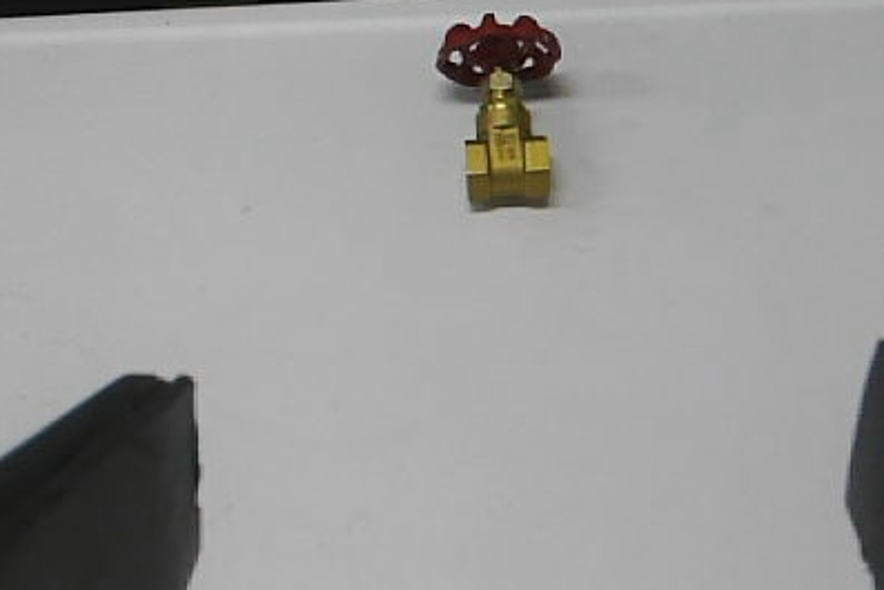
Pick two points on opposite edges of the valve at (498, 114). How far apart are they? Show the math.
Actual span ~ 7.1 cm
Edges: (498, 23), (498, 201)
Span in pixels = 201 - 23 = 178 px
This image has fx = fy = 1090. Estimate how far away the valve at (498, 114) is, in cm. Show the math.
Depth = focal length * actual span / span in pixels = 1090 * 7.1 / 178 = 43.5 cm
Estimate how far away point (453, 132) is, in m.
0.464
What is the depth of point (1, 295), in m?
0.418
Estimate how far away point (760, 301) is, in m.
0.415
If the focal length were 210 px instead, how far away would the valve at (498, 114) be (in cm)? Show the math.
Depth = focal length * actual span / span in pixels = 210 * 7.1 / 178 = 8.4 cm
